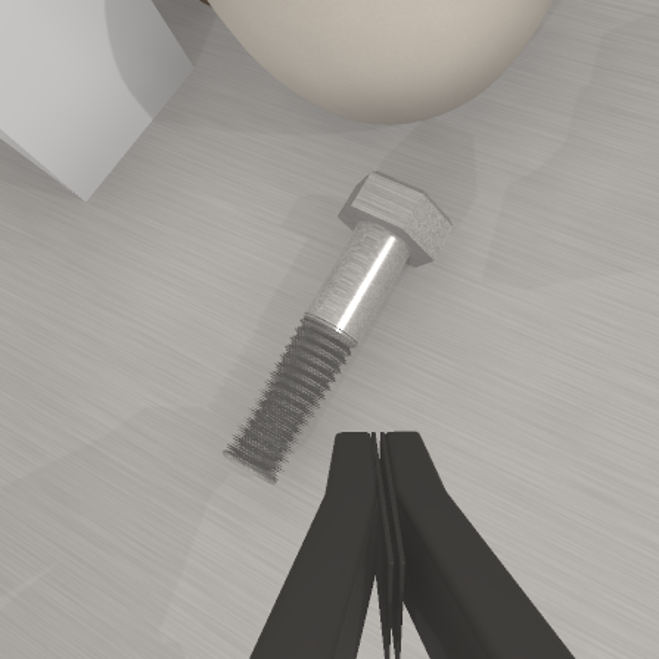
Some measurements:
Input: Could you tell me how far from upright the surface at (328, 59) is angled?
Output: ~5°
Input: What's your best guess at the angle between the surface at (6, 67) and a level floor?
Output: ~90°
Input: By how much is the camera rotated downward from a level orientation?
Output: ~68°
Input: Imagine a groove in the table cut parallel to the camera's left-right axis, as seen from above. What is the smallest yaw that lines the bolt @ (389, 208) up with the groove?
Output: ~59°
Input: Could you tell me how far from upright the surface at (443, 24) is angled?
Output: ~3°
